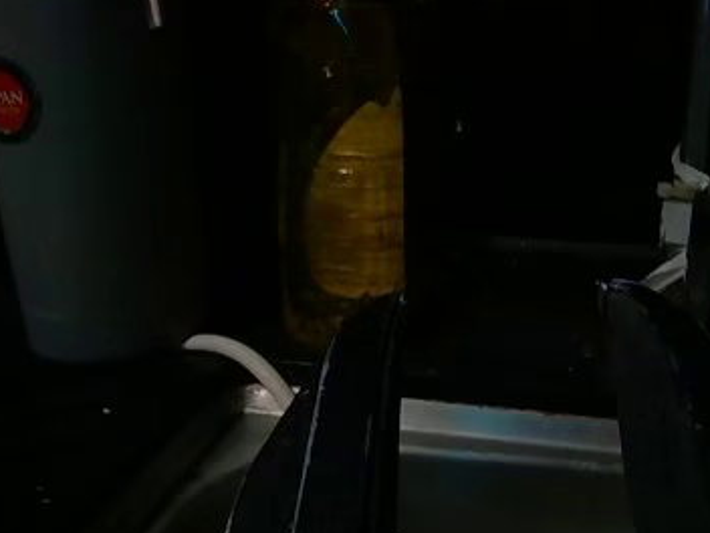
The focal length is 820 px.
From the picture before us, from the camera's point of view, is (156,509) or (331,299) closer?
(156,509)

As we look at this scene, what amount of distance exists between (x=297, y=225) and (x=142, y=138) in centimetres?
10.7

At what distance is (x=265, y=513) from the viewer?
0.239 feet

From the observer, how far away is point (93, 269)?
1.600ft

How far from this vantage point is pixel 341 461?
0.075m

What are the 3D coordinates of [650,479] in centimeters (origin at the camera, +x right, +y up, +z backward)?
(3.1, -2.2, -8.5)

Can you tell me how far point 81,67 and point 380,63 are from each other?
0.532 feet

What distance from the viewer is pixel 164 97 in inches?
18.87

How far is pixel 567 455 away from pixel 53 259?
1.022 feet

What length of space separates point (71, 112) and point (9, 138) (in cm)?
4.2

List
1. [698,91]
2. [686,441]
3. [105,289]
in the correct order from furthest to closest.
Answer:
[105,289]
[698,91]
[686,441]

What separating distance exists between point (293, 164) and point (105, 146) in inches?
4.24

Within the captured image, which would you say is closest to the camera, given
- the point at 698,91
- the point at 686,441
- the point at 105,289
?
the point at 686,441

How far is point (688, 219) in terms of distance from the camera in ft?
1.426

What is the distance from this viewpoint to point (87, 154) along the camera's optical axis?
1.528 ft

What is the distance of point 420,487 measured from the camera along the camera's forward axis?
476 mm

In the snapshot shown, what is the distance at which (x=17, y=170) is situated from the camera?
18.75 inches

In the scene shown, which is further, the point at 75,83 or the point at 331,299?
the point at 331,299

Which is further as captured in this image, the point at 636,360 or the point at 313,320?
the point at 313,320

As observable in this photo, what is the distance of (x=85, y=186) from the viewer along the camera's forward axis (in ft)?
1.548

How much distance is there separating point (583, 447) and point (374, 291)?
15.6cm

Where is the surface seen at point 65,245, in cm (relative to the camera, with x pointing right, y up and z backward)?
(-16.3, 1.4, -48.4)

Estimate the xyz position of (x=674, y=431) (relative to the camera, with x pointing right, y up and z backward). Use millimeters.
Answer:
(31, -16, -78)
